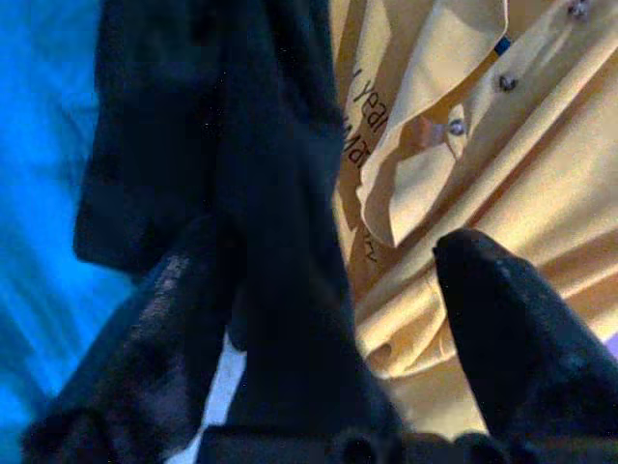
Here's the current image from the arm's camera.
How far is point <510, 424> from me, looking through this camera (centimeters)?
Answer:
7.0 cm
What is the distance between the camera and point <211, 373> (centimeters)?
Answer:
7.9 cm
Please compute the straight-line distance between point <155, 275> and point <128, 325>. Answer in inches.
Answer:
0.4 in
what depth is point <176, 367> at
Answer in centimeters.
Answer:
6.4 cm
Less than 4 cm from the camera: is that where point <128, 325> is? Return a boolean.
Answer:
false
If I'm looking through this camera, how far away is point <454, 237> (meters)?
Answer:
0.094 m
